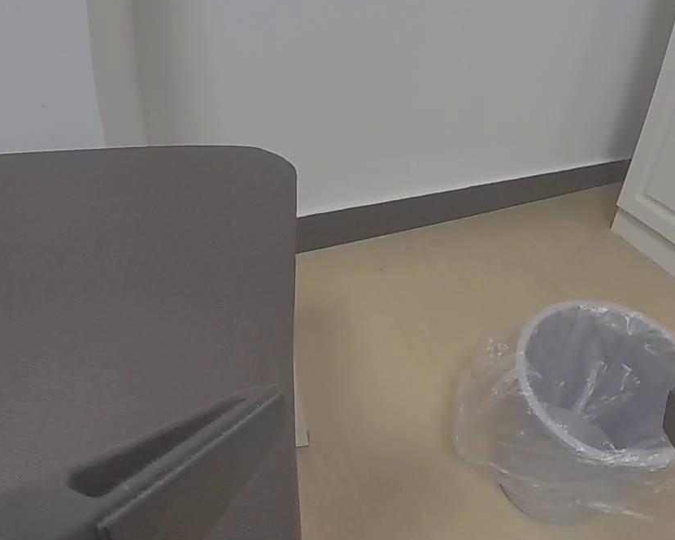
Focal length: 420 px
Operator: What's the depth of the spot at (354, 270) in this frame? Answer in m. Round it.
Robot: About 0.91 metres.
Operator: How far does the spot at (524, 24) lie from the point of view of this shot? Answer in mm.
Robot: About 752 millimetres.
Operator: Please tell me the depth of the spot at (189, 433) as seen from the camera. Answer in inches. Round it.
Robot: Roughly 3 inches.
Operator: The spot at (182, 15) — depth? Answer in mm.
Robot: Roughly 595 millimetres from the viewpoint.
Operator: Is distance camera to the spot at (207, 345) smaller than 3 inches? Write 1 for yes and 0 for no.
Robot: 0
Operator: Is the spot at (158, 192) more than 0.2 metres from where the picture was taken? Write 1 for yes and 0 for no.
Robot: 1
